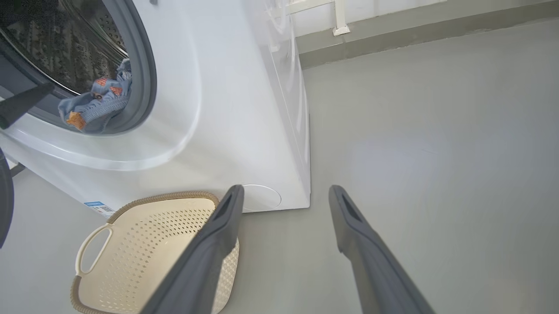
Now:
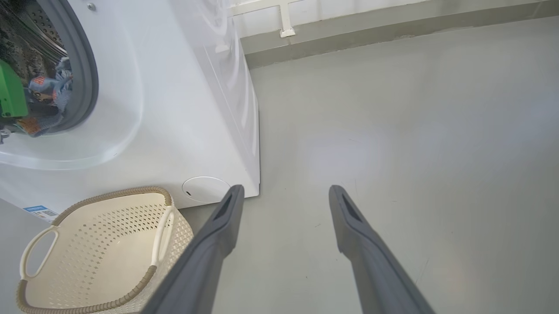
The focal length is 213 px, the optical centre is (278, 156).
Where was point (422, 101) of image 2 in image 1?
[509, 107]
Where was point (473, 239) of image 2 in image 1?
out of view
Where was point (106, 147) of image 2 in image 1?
[160, 150]
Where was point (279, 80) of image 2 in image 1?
[330, 81]
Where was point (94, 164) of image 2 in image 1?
[148, 166]
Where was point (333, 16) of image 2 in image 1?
[392, 11]
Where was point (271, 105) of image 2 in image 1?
[322, 108]
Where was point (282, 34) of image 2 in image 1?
[335, 32]
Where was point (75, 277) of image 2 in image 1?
[125, 275]
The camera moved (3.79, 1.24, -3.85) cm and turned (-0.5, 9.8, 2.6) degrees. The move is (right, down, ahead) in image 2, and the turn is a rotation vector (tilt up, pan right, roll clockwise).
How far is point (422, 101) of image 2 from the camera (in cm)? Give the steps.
Same point in image 1: (509, 107)
Lens distortion: too large to triangulate
Estimated depth ≈ 58.9 cm
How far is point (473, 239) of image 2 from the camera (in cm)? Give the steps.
Same point in image 1: out of view, so can't triangulate
Estimated depth ≈ 34.5 cm
